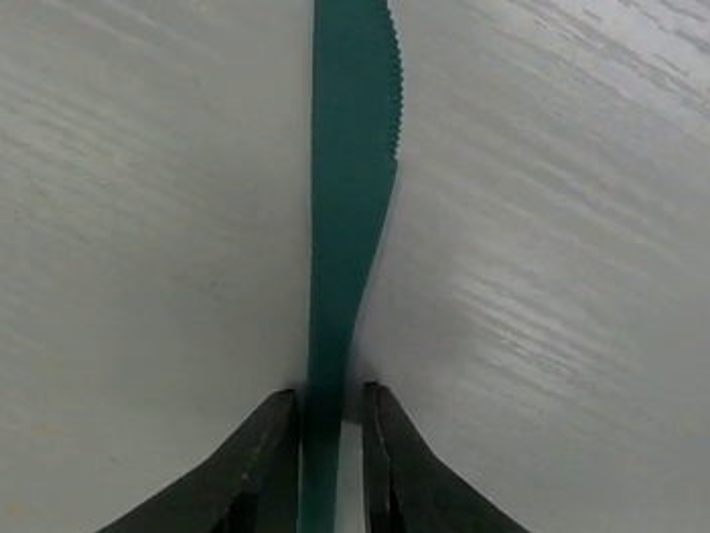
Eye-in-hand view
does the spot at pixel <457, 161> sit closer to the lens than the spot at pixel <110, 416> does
Yes
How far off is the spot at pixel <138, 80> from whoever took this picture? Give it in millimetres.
125mm
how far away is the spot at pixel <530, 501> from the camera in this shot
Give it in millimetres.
160mm
